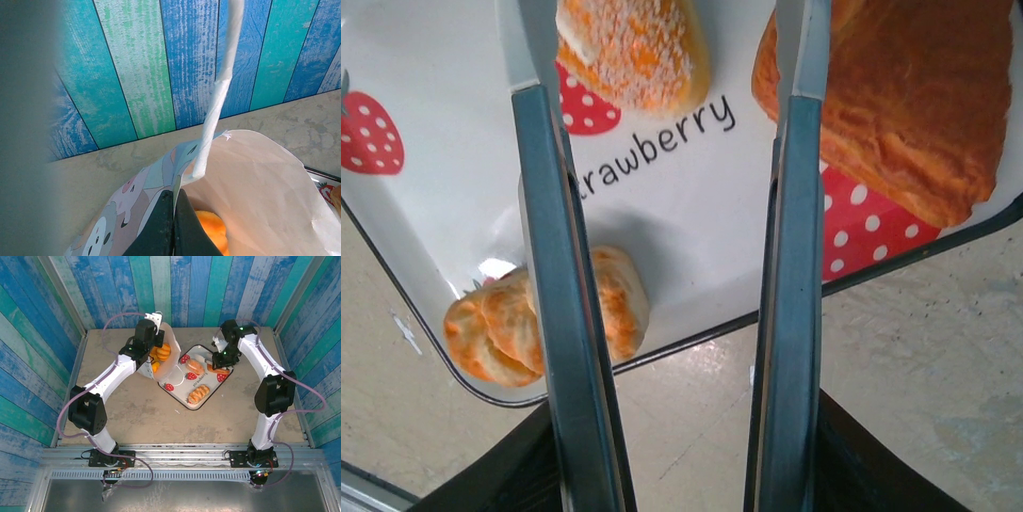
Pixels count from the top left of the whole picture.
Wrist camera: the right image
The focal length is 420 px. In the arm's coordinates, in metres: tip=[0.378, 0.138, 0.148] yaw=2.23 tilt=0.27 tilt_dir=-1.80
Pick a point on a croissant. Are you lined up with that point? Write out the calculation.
Croissant: at (905, 96)
Going straight down, the gripper lands at: (733, 246)
Offset right in the picture: about 0.065 m
Offset up in the picture: about 0.070 m
Picture right, in the arm's axes = (cos(yaw), sin(yaw)) = (cos(2.23), sin(2.23)) = (-0.612, 0.790)
Picture up, in the arm's axes = (-sin(yaw), cos(yaw)) = (-0.790, -0.612)
Move = offset right * picture right + offset up * picture up = 0.065 * (-0.612, 0.790) + 0.070 * (-0.790, -0.612) = (-0.095, 0.009) m
New position = tip + move = (0.378, 0.138) + (-0.095, 0.009) = (0.283, 0.147) m
Distance to move = sqrt((-0.095)^2 + 0.009^2) = 0.095 m
Lined up (within 0.02 m)? 0.095 >= 0.02, so no
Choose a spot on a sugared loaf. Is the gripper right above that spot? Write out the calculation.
Sugared loaf: at (629, 42)
Going straight down, the gripper lands at: (733, 246)
Offset right in the picture: about -0.039 m
Offset up in the picture: about 0.093 m
Picture right, in the arm's axes = (cos(yaw), sin(yaw)) = (cos(2.23), sin(2.23)) = (-0.612, 0.790)
Picture up, in the arm's axes = (-sin(yaw), cos(yaw)) = (-0.790, -0.612)
Move = offset right * picture right + offset up * picture up = -0.039 * (-0.612, 0.790) + 0.093 * (-0.790, -0.612) = (-0.050, -0.088) m
New position = tip + move = (0.378, 0.138) + (-0.050, -0.088) = (0.328, 0.050) m
Distance to move = sqrt((-0.050)^2 + (-0.088)^2) = 0.101 m
Lined up (within 0.02 m)? 0.101 >= 0.02, so no
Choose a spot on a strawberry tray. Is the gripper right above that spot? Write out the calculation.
Strawberry tray: at (692, 212)
Going straight down, the gripper lands at: (733, 246)
Offset right in the picture: about -0.022 m
Offset up in the picture: about 0.017 m
Picture right, in the arm's axes = (cos(yaw), sin(yaw)) = (cos(2.23), sin(2.23)) = (-0.612, 0.790)
Picture up, in the arm's axes = (-sin(yaw), cos(yaw)) = (-0.790, -0.612)
Move = offset right * picture right + offset up * picture up = -0.022 * (-0.612, 0.790) + 0.017 * (-0.790, -0.612) = (0.000, -0.028) m
New position = tip + move = (0.378, 0.138) + (0.000, -0.028) = (0.378, 0.110) m
Distance to move = sqrt(0.000^2 + (-0.028)^2) = 0.028 m
Lined up (within 0.02 m)? 0.028 >= 0.02, so no
